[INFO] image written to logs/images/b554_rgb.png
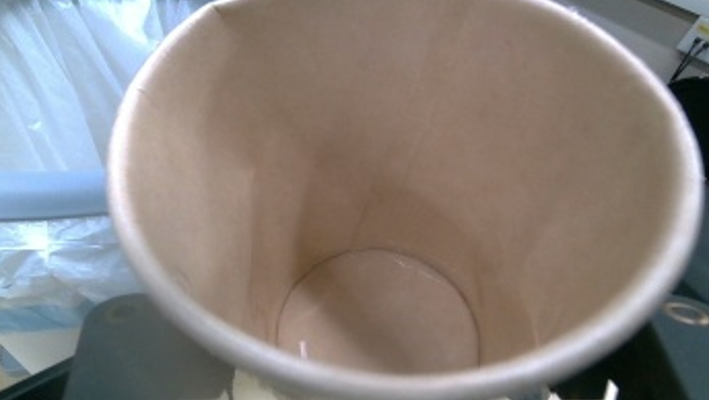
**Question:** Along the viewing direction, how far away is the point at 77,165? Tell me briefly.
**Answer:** Looks like 271 mm.

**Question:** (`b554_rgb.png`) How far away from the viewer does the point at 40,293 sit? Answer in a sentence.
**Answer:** I'd say 141 mm.

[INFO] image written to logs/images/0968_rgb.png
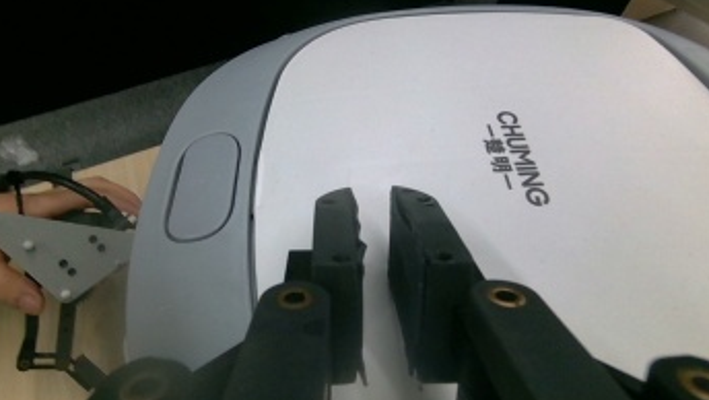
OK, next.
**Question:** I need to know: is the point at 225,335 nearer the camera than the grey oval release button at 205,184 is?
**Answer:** yes

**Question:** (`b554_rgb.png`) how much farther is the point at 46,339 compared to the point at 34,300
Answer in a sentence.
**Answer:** It's 55 mm farther away.

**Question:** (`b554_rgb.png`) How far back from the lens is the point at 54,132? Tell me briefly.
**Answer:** 254 mm from the camera.

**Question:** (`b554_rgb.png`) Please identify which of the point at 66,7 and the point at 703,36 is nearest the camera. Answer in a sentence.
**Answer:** The point at 66,7 is nearer.

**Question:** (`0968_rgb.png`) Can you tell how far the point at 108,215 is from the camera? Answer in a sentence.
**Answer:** The depth is 306 mm.

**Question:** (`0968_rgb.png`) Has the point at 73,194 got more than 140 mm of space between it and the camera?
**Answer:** yes

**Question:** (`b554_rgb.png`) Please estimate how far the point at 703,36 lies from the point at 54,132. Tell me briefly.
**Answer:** About 1475 mm apart.

